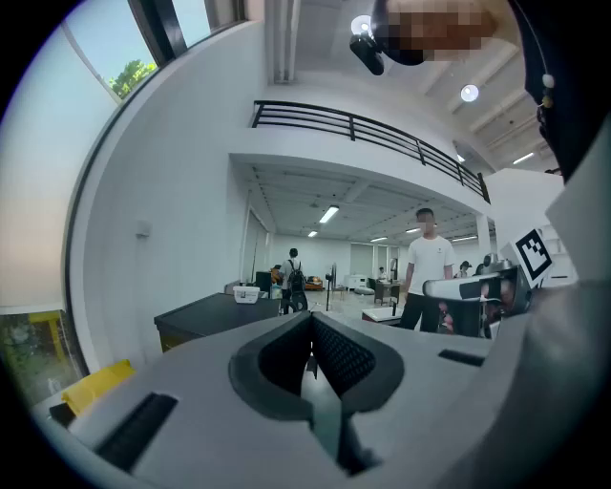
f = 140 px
[request] i need the depth for the dark machine at pixel (215,316)
[reply] 0.57 m
[request] i need the depth for the surface at (187,269)
[reply] 1.02 m
[request] i need the depth for the surface at (215,136)
[reply] 1.10 m
[request] i need the depth for the surface at (341,142)
[reply] 1.66 m
[request] i need the depth for the surface at (419,207)
[reply] 2.97 m
[request] i need the depth for the surface at (326,121)
[reply] 1.88 m
[request] Distance, the dark machine at pixel (215,316) to the surface at (326,121)?
[reply] 2.72 m
